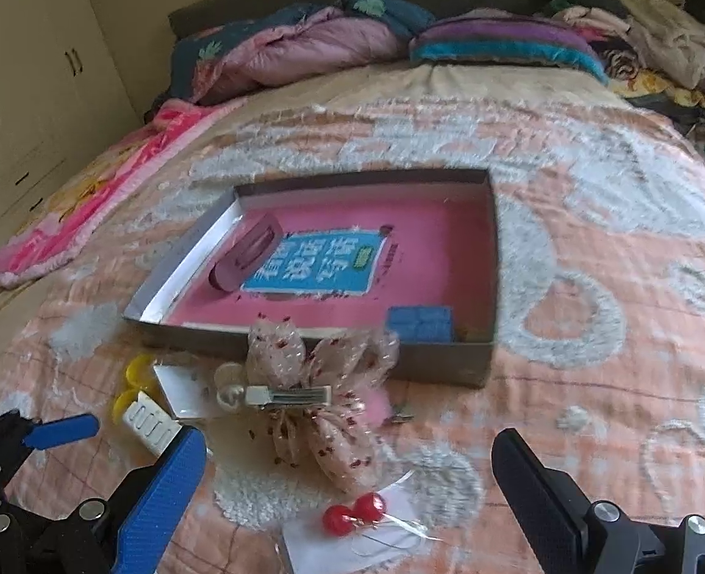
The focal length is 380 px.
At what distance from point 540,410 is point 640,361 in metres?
0.087

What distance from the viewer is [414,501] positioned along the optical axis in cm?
17.5

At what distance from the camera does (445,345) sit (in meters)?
0.197

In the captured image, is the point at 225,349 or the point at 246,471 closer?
the point at 246,471

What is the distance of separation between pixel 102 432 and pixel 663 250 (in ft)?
1.731

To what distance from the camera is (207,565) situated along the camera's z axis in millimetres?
161

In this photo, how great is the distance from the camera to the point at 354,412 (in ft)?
0.609

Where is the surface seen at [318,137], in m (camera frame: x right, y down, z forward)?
(-0.057, -0.259, 0.608)

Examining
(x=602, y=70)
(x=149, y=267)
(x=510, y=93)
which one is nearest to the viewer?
(x=149, y=267)

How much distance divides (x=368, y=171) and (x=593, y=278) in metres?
0.245

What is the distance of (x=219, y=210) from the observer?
16.43 inches

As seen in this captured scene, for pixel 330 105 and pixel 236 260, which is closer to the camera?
pixel 236 260

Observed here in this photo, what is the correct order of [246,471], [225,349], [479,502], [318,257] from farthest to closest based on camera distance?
[318,257] > [225,349] > [246,471] > [479,502]

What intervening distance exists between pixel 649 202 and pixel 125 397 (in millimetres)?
560

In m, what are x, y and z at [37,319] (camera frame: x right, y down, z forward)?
(-0.475, 0.031, 0.416)

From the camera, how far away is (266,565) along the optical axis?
159 mm

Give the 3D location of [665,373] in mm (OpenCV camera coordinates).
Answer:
(211, 50, 182)

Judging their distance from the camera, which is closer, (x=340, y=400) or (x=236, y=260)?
(x=340, y=400)

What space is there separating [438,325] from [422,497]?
0.332 ft

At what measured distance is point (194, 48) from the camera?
3.734ft

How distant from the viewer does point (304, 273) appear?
0.328 metres

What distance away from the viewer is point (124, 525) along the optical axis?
2.30 inches

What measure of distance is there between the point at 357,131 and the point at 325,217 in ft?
0.914
